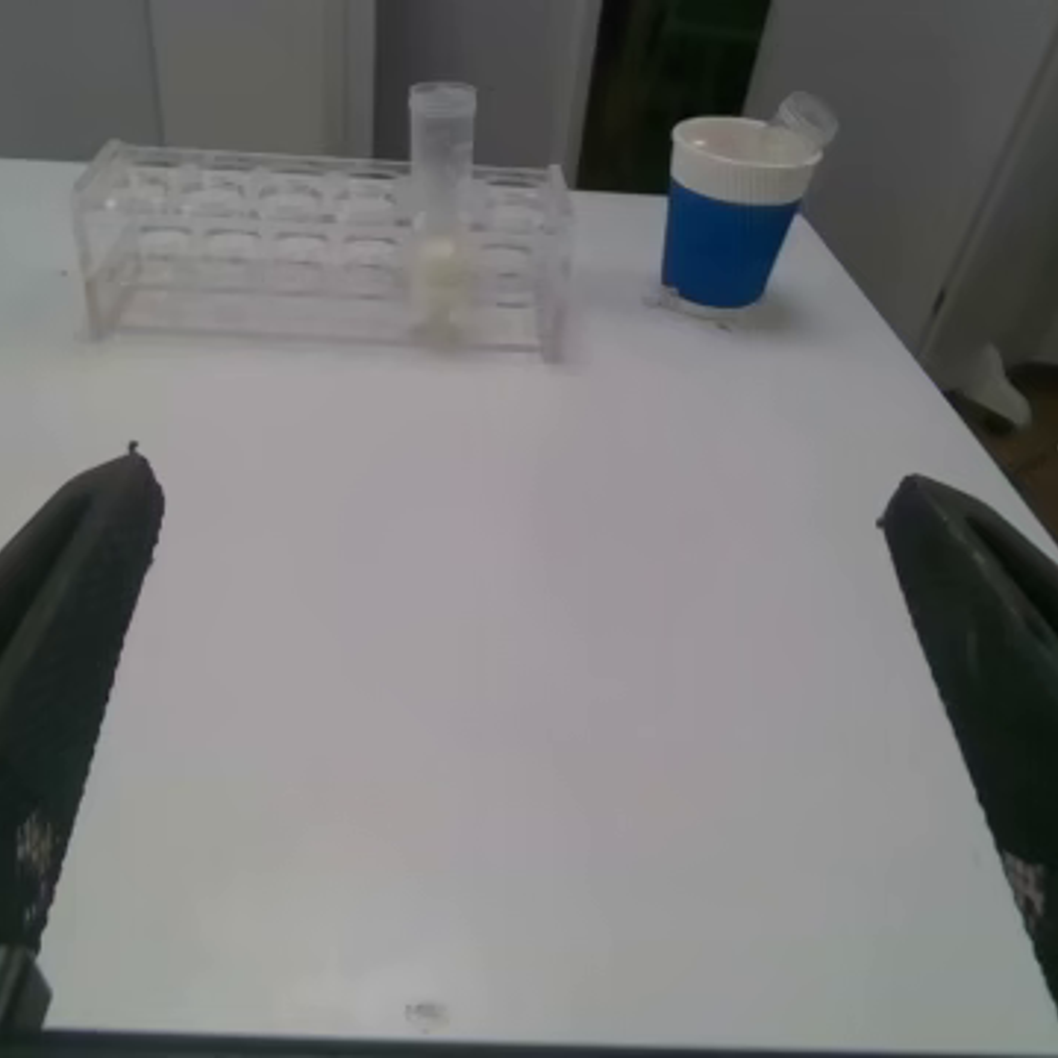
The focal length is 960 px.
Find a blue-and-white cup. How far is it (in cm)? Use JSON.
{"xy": [747, 160], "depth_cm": 51.5}
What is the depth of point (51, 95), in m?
1.32
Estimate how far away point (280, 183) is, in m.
0.50
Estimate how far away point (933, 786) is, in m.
0.30
